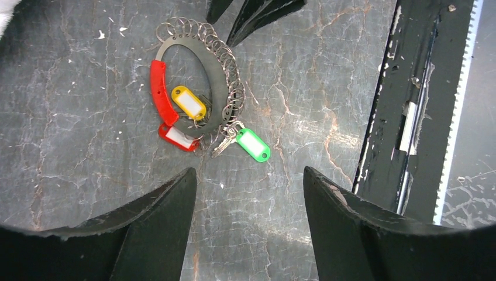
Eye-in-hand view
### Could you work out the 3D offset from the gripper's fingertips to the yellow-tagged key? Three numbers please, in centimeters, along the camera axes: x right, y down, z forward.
(-6.8, -6.0, 14.6)

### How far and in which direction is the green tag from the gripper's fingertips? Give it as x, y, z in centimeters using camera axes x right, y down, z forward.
(-0.2, -2.0, 15.5)

